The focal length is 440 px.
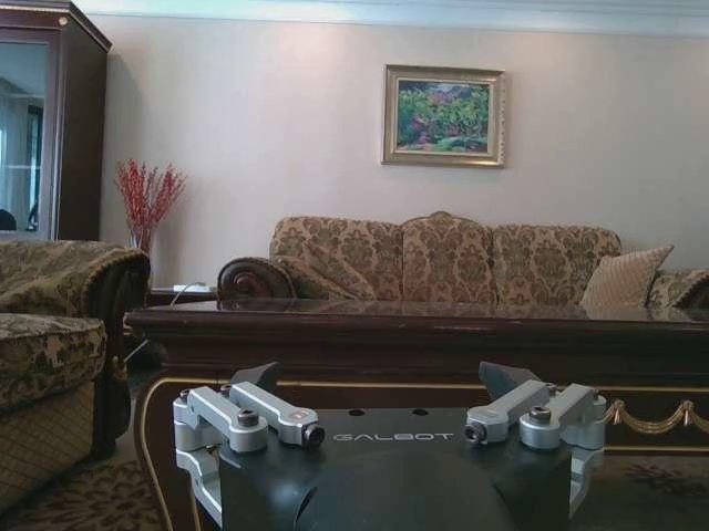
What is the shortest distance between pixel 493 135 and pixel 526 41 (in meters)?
0.703

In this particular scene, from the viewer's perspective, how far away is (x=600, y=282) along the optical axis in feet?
7.653

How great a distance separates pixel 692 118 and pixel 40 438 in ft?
12.699

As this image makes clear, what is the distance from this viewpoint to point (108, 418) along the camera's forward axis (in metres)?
1.337

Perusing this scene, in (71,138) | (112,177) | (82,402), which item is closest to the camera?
(82,402)

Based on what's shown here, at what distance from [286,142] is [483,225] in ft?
4.600

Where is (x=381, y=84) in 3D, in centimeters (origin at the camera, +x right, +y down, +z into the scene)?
(17.3, -124.6, 290.3)

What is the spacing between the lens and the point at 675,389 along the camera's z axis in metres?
0.678

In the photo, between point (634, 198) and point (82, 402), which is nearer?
point (82, 402)

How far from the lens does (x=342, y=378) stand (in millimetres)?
665

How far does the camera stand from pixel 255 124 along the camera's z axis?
286.8 cm

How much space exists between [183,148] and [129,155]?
0.353 m

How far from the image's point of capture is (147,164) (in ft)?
9.305

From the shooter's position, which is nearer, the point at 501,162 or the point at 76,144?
the point at 76,144

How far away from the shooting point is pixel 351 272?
2.081 metres

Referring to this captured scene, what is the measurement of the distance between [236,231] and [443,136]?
1493 millimetres

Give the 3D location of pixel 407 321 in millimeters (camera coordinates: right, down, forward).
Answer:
(75, 72, 638)

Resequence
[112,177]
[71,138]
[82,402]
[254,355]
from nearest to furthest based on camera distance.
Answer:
[254,355], [82,402], [71,138], [112,177]

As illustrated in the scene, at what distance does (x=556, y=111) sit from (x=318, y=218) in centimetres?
177.7

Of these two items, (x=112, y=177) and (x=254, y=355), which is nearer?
(x=254, y=355)

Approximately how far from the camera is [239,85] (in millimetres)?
2877

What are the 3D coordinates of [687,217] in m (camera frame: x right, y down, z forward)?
(2.219, -0.366, 2.904)

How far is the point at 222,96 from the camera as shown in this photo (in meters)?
2.870
